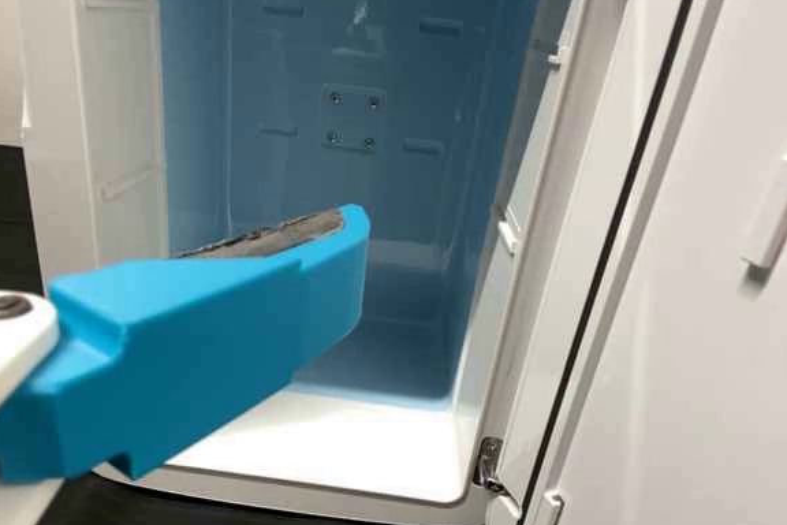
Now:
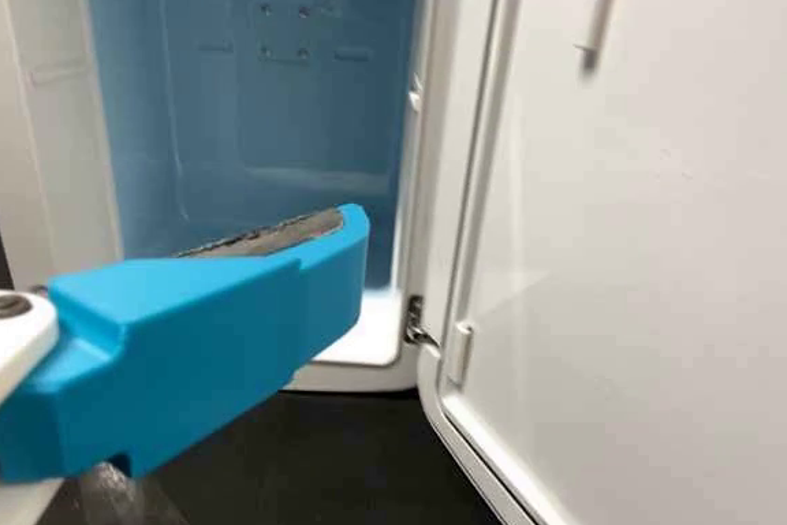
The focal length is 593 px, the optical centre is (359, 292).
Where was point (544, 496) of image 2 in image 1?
out of view
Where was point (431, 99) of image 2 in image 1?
[532, 244]
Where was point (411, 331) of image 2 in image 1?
[484, 479]
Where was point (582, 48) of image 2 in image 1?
[751, 263]
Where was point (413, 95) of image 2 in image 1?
[505, 226]
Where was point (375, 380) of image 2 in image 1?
[435, 518]
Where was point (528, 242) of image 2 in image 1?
[649, 438]
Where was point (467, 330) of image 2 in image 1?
[557, 501]
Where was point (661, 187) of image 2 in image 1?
out of view
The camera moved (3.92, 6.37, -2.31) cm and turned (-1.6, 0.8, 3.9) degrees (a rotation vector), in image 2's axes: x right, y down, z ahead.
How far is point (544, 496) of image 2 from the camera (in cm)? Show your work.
In image 1: out of view, so can't triangulate
Estimated depth ≈ 27.0 cm
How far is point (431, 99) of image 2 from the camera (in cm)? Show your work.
In image 1: (532, 244)
Lens distortion: small
With the camera's turn undone = (532, 244) rotated by (1.6, -0.8, -3.9) degrees = (519, 216)
Parallax in y = 216 − 99 = 117 px
Pixels from centre = 216 − 292 = -76 px
Depth = (focal length × move down − pixels from centre × move ahead) / parallax = (593 × 6.37 − (-76) × (-2.31)) / 117 = (3777.41 − 175.56) / 117 = 3601.85 / 117 = 30.8 cm
